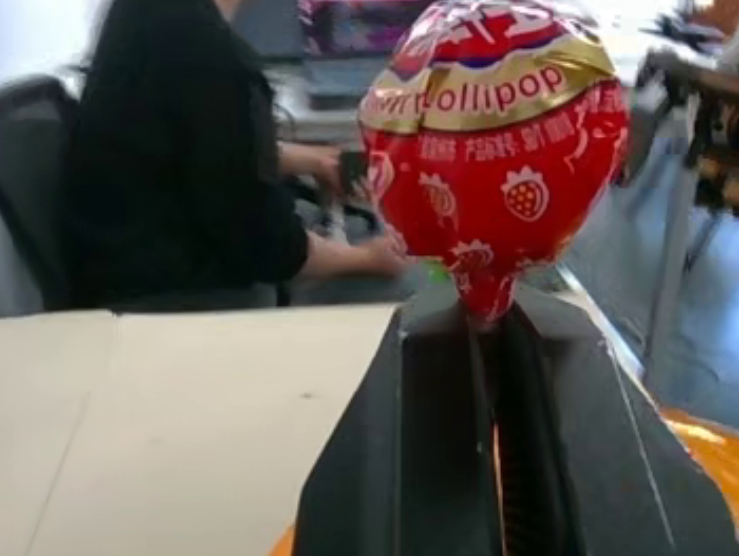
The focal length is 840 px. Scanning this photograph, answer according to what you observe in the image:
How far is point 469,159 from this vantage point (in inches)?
3.12

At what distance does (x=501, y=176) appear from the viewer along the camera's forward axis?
79mm

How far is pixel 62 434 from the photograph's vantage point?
1.863 ft

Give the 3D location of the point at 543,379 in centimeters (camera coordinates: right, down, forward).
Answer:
(1.6, 0.9, 7.5)

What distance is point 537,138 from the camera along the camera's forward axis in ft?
0.258

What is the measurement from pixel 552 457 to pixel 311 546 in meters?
0.020

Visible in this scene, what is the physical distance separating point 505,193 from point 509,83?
1.1 centimetres

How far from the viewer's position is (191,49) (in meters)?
0.942

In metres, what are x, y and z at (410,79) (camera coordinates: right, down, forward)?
(0.004, -0.021, 0.085)

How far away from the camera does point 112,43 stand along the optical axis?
0.965 meters

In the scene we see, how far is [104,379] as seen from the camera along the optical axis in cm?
63.2

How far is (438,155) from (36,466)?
1.702 feet

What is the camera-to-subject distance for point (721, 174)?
10.41 inches

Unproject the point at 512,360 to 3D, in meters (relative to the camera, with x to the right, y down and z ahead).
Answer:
(0.014, 0.008, 0.082)

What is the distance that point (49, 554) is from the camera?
468mm
